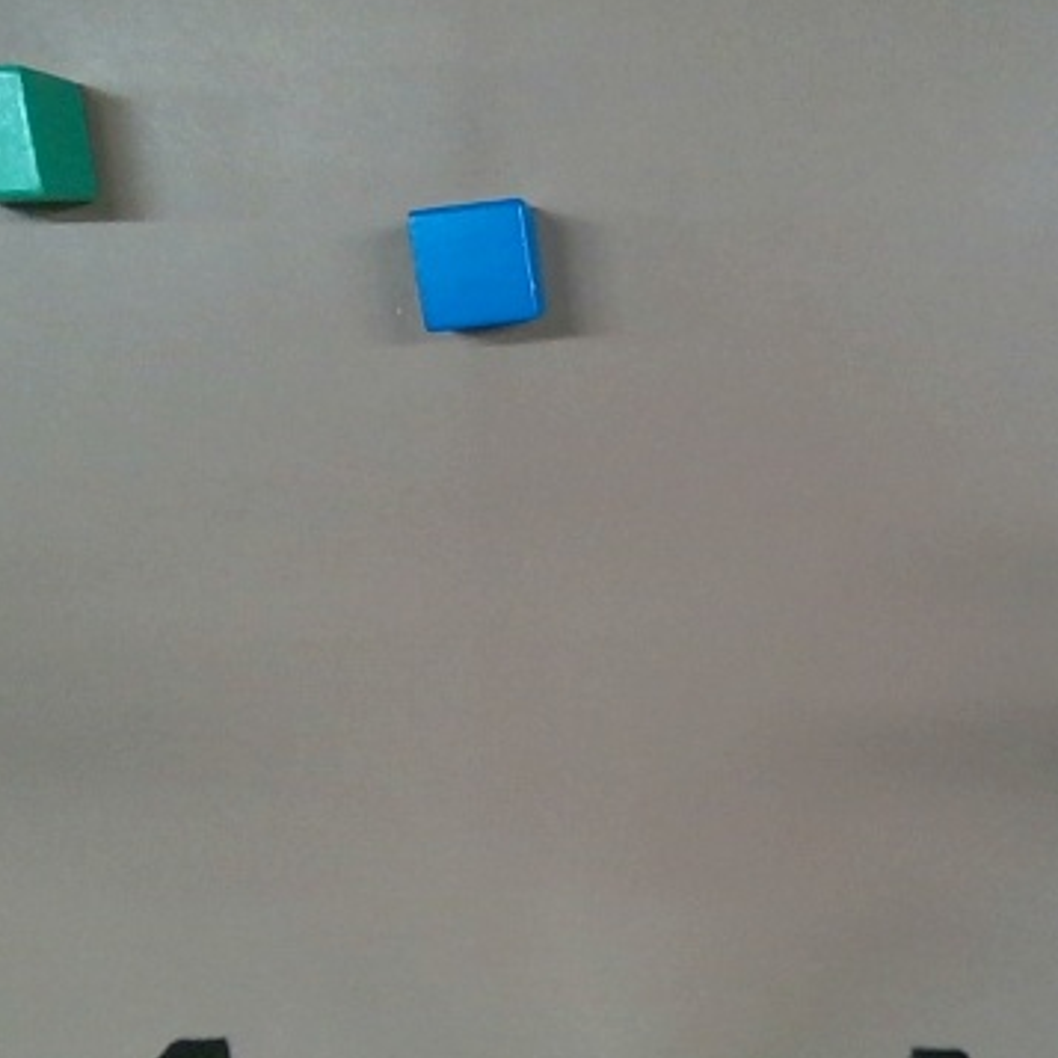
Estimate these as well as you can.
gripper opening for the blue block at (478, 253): 1.9 inches.
